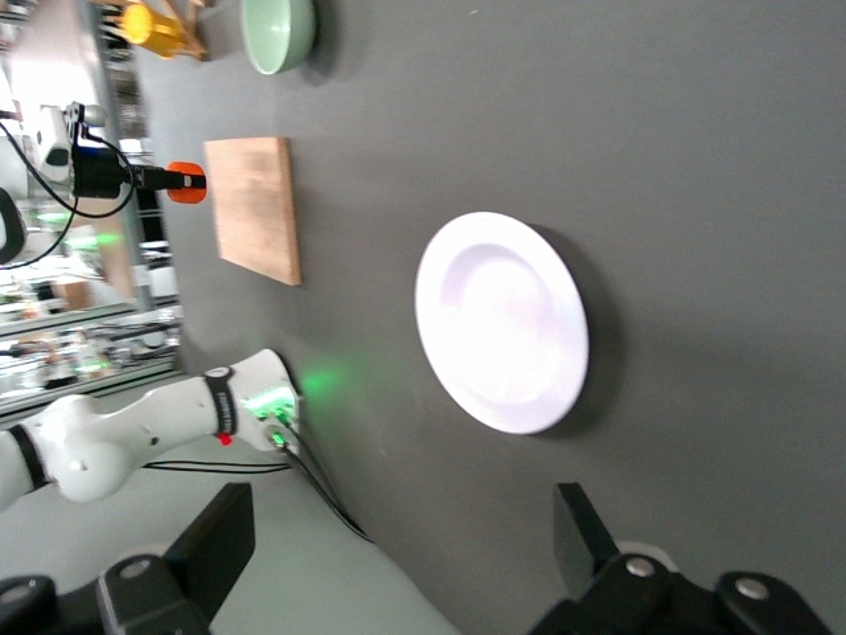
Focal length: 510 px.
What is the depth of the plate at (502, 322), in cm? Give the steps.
Actual size ≈ 21.5 cm
Opposite edges: (457, 219), (547, 429)
Size in the image = √((547 - 457)² + (429 - 219)²) = 228 px
Depth = focal length · actual size / size in the image = 510 · 21.5 / 228 = 48.1 cm
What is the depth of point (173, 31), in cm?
92.6
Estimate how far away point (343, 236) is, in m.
0.723
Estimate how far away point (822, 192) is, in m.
0.304
